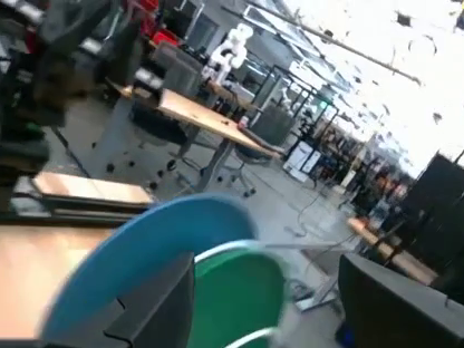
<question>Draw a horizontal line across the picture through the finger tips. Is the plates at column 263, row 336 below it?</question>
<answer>yes</answer>
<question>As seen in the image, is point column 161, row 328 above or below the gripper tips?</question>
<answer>below</answer>
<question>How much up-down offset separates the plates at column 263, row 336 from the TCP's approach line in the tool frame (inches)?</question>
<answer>8 inches down</answer>
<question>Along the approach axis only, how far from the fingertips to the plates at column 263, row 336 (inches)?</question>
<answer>8 inches</answer>
